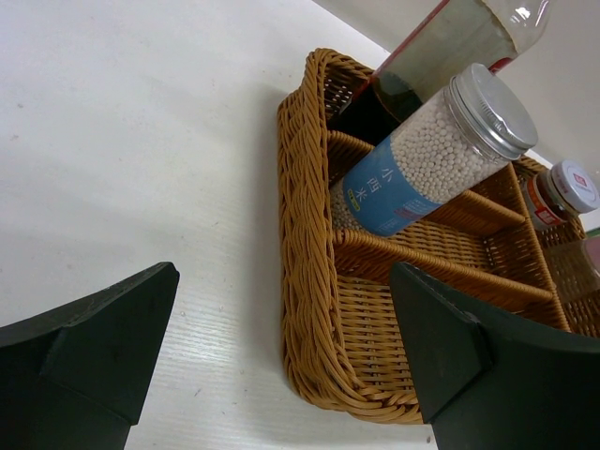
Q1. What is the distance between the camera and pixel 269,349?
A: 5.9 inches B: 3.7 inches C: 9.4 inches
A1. C

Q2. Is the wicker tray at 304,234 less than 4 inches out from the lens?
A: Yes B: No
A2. B

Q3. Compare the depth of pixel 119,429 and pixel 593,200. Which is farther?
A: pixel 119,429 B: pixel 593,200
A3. B

